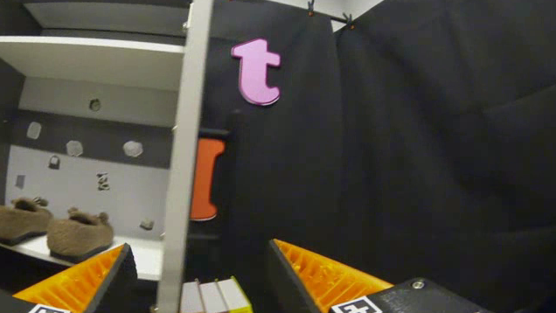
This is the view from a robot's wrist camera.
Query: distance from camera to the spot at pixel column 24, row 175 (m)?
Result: 0.539 m.
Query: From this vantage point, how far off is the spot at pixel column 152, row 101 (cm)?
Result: 69.6 cm.
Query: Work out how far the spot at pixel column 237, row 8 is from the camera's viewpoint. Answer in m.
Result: 1.006 m.
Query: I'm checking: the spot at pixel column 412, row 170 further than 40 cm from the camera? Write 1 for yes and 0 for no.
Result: 1
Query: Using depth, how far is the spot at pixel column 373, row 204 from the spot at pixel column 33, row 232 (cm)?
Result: 95.4 cm.
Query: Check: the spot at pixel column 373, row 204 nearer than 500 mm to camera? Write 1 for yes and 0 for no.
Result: 0
